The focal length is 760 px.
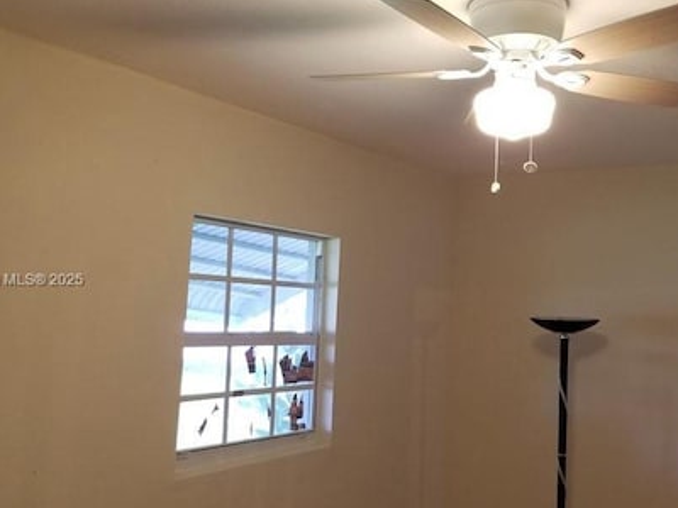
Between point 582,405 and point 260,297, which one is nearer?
point 260,297

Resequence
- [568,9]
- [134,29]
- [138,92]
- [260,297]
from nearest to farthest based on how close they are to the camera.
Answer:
[568,9], [134,29], [138,92], [260,297]

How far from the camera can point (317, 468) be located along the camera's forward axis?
314 cm

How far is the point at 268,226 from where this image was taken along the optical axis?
3.00 metres

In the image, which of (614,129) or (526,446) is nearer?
(614,129)

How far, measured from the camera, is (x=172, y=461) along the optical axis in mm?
2568

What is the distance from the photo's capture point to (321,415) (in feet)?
10.7

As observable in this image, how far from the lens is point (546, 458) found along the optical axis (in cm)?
370

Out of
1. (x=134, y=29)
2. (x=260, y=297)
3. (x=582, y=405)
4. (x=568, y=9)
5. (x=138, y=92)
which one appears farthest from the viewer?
(x=582, y=405)

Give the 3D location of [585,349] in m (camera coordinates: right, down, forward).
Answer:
(1.22, 0.47, 3.67)

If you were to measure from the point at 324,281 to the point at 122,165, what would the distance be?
1122 mm

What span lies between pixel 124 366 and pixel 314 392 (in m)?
1.03

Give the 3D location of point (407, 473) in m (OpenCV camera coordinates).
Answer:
(0.34, 1.08, 3.70)

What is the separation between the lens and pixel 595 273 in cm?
368

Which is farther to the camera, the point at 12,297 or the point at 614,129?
the point at 614,129

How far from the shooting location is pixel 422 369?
3.83 meters

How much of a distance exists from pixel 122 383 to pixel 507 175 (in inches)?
92.2

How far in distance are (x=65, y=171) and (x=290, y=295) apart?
1.17m

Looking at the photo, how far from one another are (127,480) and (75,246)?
75cm

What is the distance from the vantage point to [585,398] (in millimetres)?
3637

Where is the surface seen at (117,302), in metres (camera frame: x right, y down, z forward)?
(-0.68, 0.15, 2.44)

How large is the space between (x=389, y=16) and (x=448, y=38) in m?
0.43

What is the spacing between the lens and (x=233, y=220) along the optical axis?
9.41ft
